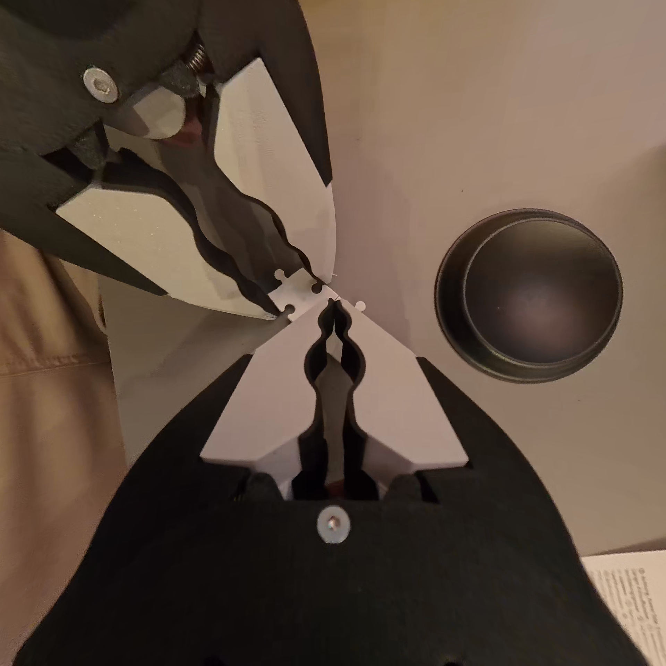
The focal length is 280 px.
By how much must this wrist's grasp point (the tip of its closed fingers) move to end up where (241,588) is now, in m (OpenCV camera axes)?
(-0.014, 0.054, -0.110)

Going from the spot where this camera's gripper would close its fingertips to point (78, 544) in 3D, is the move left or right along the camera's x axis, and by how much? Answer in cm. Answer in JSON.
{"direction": "left", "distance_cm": 15.1}

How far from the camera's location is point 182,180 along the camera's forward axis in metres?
0.17

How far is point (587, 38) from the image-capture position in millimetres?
149

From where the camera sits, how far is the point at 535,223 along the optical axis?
0.449ft

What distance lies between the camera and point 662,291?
0.14 metres

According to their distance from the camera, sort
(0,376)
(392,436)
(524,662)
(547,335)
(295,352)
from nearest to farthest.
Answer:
(524,662) → (392,436) → (295,352) → (547,335) → (0,376)

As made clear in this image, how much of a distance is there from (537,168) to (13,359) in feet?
1.05

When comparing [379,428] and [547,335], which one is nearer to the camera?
[379,428]

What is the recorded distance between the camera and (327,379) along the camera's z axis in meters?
0.15

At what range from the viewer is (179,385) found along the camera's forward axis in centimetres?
16.2

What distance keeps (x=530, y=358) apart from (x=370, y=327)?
3.37 inches

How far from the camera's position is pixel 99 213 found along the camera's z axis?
82 millimetres

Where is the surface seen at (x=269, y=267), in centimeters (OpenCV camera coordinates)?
(-3.7, -3.8, 16.0)

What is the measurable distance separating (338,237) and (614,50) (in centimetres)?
17.4

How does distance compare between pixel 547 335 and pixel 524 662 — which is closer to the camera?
pixel 524 662

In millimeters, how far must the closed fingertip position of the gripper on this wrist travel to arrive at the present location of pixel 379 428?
91

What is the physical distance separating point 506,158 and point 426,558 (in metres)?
0.19

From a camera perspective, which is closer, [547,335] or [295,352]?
[295,352]

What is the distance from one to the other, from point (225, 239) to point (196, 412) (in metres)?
0.12

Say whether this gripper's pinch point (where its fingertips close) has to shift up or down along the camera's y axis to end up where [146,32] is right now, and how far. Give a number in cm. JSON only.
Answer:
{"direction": "up", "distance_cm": 4.9}

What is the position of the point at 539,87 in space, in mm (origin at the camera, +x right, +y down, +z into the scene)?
(111, -132, 150)

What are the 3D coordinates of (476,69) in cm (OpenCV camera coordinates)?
(7.9, -14.5, 15.4)

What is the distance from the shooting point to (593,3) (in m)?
0.15

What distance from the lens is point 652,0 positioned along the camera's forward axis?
14.6cm

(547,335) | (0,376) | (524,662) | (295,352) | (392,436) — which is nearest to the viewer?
(524,662)
